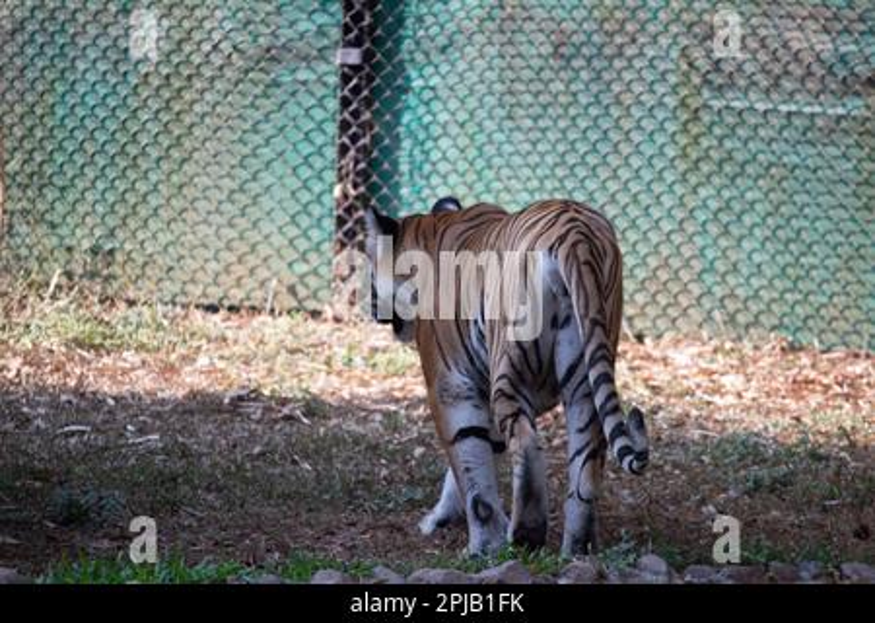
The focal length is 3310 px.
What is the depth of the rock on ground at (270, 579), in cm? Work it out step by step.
Endpoints: (250, 580), (285, 580)
Physical size ~ 10.0 cm
Size in the image = 285 - 250 = 35 px
Depth = focal length * physical size / size in the image = 3310 * 10.0 / 35 = 945.7 cm
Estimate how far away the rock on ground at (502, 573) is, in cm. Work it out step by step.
Endpoints: (476, 576), (533, 576)
Physical size ~ 15.8 cm
Size in the image = 533 - 476 = 57 px
Depth = focal length * physical size / size in the image = 3310 * 15.8 / 57 = 917.5 cm
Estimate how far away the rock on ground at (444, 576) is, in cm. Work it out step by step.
Endpoints: (407, 577), (473, 579)
Physical size ~ 18.7 cm
Size in the image = sqrt((473 - 407)**2 + (579 - 577)**2) = 66 px
Depth = focal length * physical size / size in the image = 3310 * 18.7 / 66 = 937.8 cm
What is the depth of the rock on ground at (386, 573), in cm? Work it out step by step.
Endpoints: (371, 572), (404, 576)
Physical size ~ 9.8 cm
Size in the image = sqrt((404 - 371)**2 + (576 - 572)**2) = 33 px
Depth = focal length * physical size / size in the image = 3310 * 9.8 / 33 = 983.0 cm
